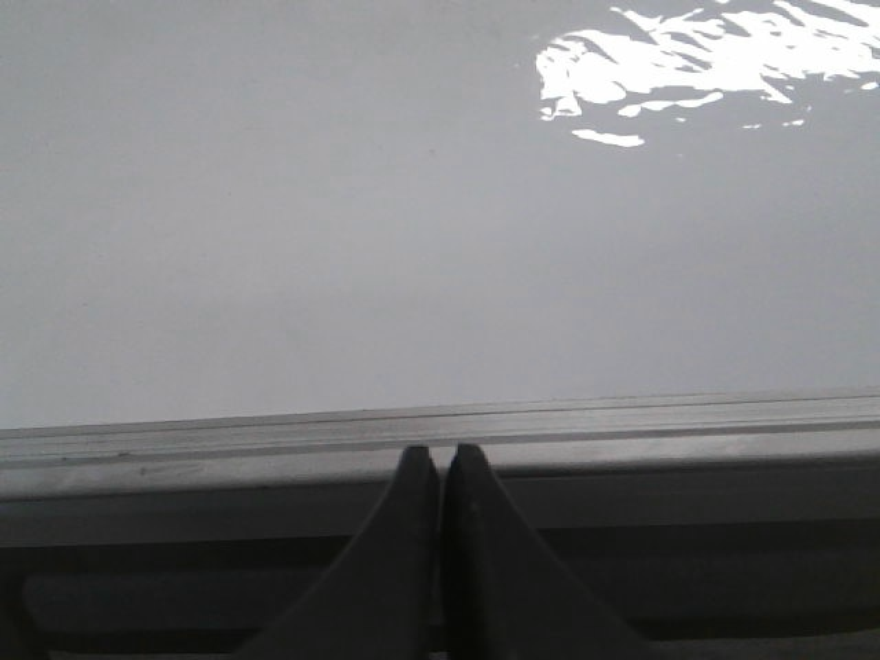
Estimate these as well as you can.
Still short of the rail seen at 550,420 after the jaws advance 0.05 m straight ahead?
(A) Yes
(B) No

A

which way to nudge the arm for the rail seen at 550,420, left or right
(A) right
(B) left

A

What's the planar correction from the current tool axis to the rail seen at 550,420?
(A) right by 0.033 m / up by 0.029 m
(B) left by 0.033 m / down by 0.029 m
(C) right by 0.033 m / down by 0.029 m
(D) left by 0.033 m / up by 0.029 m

C

